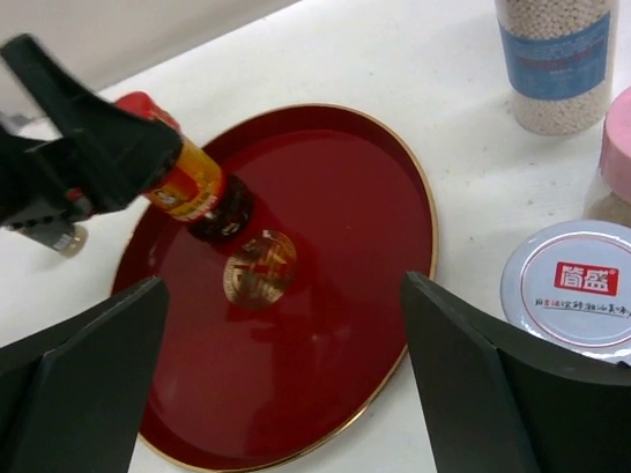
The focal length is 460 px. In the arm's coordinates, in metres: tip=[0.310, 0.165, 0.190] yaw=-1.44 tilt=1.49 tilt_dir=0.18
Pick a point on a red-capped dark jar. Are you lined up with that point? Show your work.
Red-capped dark jar: pixel (205, 198)
Spot straight below the gripper: (430, 394)
Gap right in the image ≈ -0.134 m
Gap up in the image ≈ 0.153 m
Image right, in the arm's axes = (cos(yaw), sin(yaw)) = (cos(-1.44), sin(-1.44)) = (0.130, -0.991)
Image up, in the arm's axes = (-sin(yaw), cos(yaw)) = (0.991, 0.130)
Move = gap right × image right + gap up × image up = -0.134 × (0.130, -0.991) + 0.153 × (0.991, 0.130) = (0.134, 0.153) m
Target = tip + move = (0.310, 0.165) + (0.134, 0.153) = (0.444, 0.318) m
Length of the move = √(0.134² + 0.153²) = 0.203 m
Lined up (within 0.02 m)? 0.203 ≥ 0.02, so no
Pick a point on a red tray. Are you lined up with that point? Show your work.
Red tray: pixel (261, 377)
Spot straight below the gripper: (430, 394)
Gap right in the image ≈ -0.117 m
Gap up in the image ≈ 0.025 m
Image right, in the arm's axes = (cos(yaw), sin(yaw)) = (cos(-1.44), sin(-1.44)) = (0.130, -0.991)
Image up, in the arm's axes = (-sin(yaw), cos(yaw)) = (0.991, 0.130)
Move = gap right × image right + gap up × image up = -0.117 × (0.130, -0.991) + 0.025 × (0.991, 0.130) = (0.010, 0.119) m
Target = tip + move = (0.310, 0.165) + (0.010, 0.119) = (0.320, 0.284) m
Length of the move = √(0.010² + 0.119²) = 0.119 m
Lined up (within 0.02 m)? 0.119 ≥ 0.02, so no
